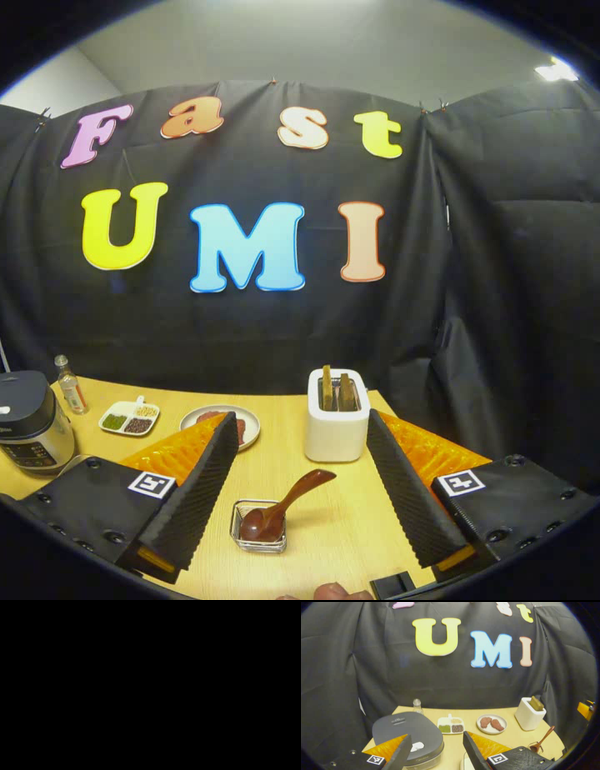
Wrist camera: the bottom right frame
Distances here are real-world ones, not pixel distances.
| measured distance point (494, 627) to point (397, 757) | 96.1 centimeters |
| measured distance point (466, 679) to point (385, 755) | 78.7 centimeters |
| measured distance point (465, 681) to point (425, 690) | 31.7 centimeters |
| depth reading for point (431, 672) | 77.3 centimeters |
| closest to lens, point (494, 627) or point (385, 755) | point (385, 755) |
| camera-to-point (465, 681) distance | 82.9 centimeters |
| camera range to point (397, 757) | 7.8 centimeters |
